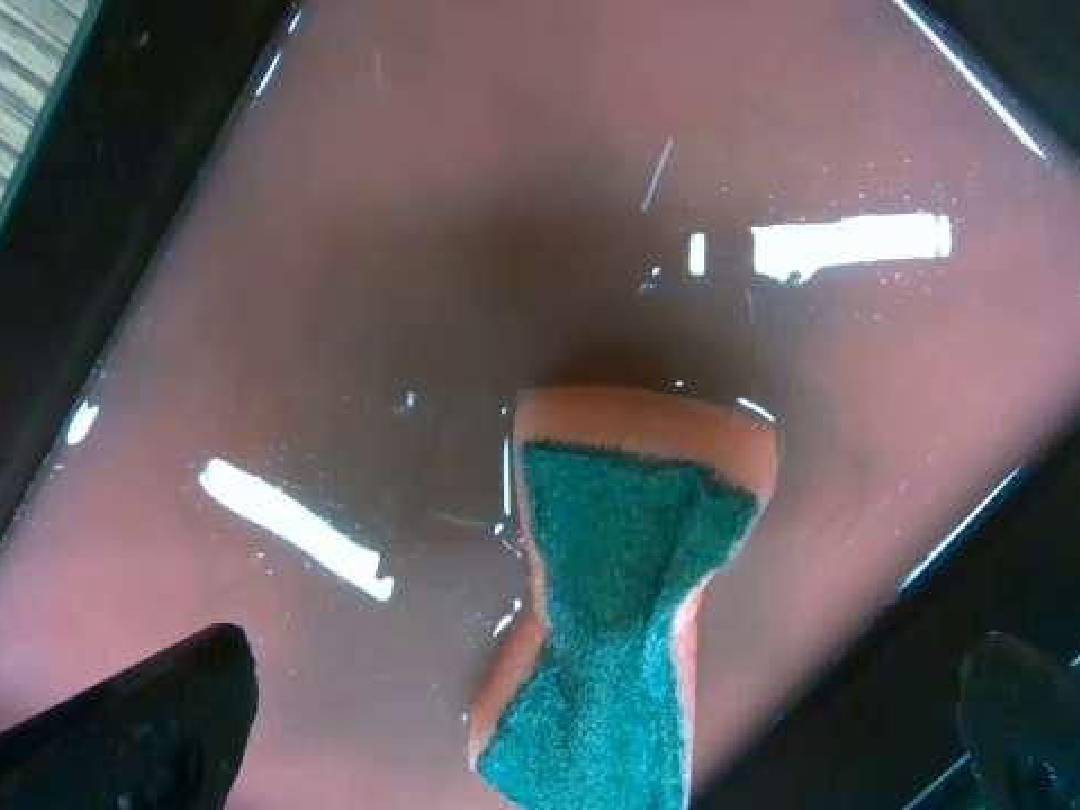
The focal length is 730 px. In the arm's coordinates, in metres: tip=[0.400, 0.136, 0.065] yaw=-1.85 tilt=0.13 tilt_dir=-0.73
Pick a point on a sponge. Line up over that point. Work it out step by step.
Sponge: pixel (644, 473)
Spot straight below the gripper: (593, 515)
Gap right in the image ~ 0.009 m
Gap up in the image ~ 0.008 m
Image right, in the arm's axes = (cos(yaw), sin(yaw)) = (cos(-1.85), sin(-1.85)) = (-0.276, -0.961)
Image up, in the arm's axes = (-sin(yaw), cos(yaw)) = (0.961, -0.276)
Move = gap right * image right + gap up * image up = 0.009 * (-0.276, -0.961) + 0.008 * (0.961, -0.276) = (0.005, -0.011) m
Target = tip + move = (0.400, 0.136) + (0.005, -0.011) = (0.405, 0.125) m
Length of the move = sqrt(0.005**2 + (-0.011)**2) = 0.012 m
Lined up before moving (within 0.02 m)? 0.012 < 0.02, so yes
